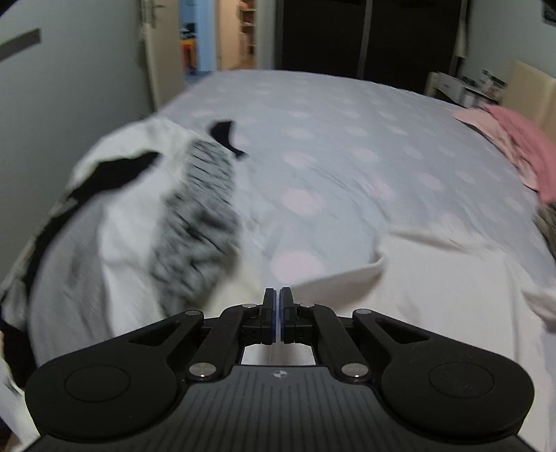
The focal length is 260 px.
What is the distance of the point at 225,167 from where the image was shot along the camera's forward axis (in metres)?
0.425

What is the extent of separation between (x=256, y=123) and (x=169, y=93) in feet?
4.870

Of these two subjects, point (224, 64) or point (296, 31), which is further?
point (224, 64)

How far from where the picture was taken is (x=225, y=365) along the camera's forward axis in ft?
0.209

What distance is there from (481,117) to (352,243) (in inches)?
46.49

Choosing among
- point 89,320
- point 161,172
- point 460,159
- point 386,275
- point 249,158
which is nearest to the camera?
point 89,320

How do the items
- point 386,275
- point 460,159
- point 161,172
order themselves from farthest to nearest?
point 460,159 > point 386,275 > point 161,172

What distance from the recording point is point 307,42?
184.5cm

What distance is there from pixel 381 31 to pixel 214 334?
2531 millimetres

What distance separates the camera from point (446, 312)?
1.063 ft

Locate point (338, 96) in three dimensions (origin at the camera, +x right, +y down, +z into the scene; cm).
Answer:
(24.5, -57.6, 97.4)

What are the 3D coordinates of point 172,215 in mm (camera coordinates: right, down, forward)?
(-108, -17, 242)

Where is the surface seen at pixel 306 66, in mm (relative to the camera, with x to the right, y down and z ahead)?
(233, -1513, 2021)

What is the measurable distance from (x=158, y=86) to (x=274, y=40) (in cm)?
110.0

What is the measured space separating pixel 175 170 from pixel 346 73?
226.7cm

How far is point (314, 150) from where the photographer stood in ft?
2.044

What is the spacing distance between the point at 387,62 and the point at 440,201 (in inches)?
80.94

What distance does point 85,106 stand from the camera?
1.037 m

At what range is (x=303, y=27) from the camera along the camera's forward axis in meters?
1.743

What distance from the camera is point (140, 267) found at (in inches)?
8.64

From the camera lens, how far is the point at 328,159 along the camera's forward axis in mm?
594

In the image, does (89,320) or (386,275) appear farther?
(386,275)

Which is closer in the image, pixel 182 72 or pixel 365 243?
pixel 365 243
